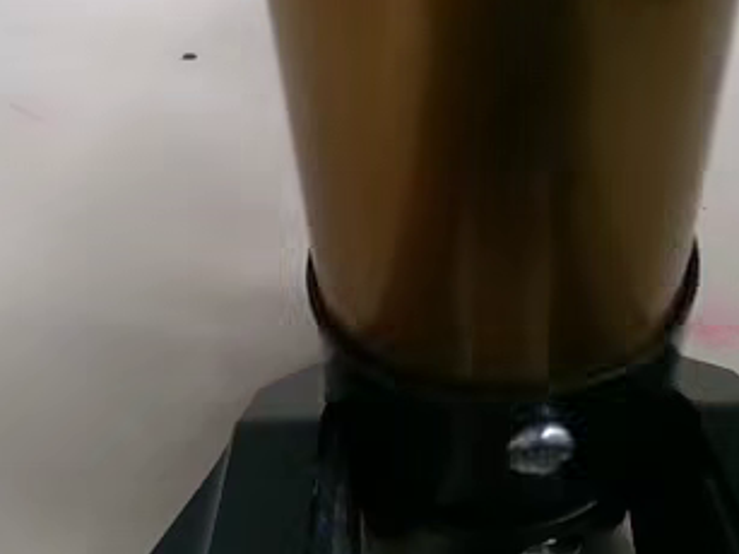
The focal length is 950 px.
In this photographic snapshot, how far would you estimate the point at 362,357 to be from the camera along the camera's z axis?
0.071m

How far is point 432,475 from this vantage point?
75 millimetres

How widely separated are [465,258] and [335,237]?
0.033ft

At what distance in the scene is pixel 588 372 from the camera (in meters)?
0.068

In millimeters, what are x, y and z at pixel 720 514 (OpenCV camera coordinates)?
(25, 17, 66)

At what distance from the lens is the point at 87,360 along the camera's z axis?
113mm

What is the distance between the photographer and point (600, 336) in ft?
0.217

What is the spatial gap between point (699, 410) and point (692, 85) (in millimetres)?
27

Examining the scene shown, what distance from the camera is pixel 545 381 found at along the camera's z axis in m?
0.068

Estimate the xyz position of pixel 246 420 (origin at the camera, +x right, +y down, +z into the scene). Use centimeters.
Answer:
(-1.0, 1.1, 7.6)

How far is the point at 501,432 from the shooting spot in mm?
70

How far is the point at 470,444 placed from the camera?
2.79 inches

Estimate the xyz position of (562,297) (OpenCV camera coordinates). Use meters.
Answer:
(0.013, 0.001, 0.063)

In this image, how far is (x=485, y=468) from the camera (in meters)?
0.073
